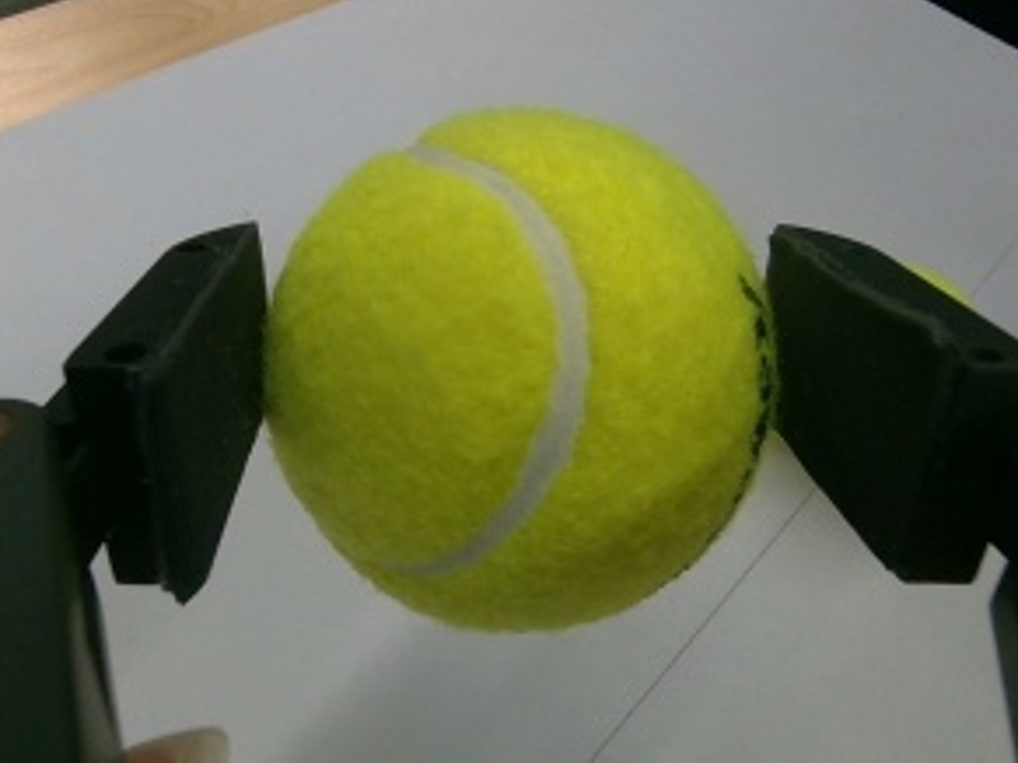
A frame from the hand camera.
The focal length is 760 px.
**Question:** i wonder if the ball is wider than 10 cm
True or false?
**Answer:** false

**Question:** From where this photo was taken, how far away is the ball? Reply in plain English.
**Answer:** Seen from the camera, the ball lies at a depth of 8.2 cm.

